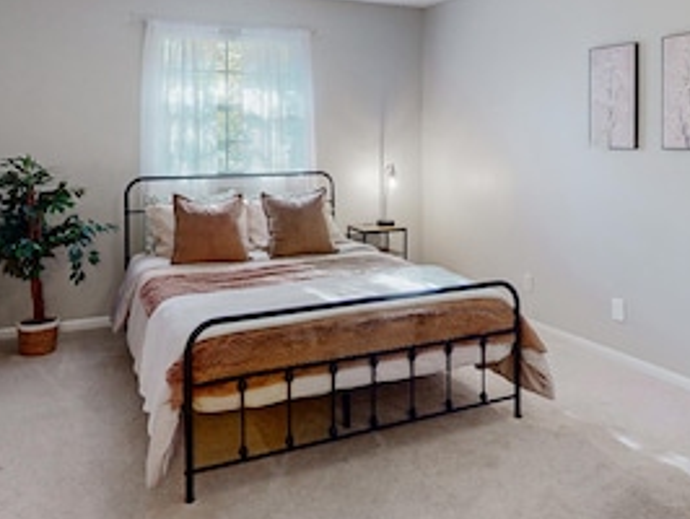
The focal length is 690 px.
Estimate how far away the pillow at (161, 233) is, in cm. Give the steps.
Endpoints: (159, 202), (159, 256)
Actual size ≈ 36.9 cm
Size in pixels = 256 - 202 = 54 px
Depth = focal length * actual size / size in pixels = 690 * 36.9 / 54 = 471.5 cm
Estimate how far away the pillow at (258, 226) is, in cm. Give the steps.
Endpoints: (254, 197), (259, 250)
Actual size ≈ 37.1 cm
Size in pixels = sqrt((259 - 254)^2 + (250 - 197)^2) = 53 px
Depth = focal length * actual size / size in pixels = 690 * 37.1 / 53 = 483.0 cm
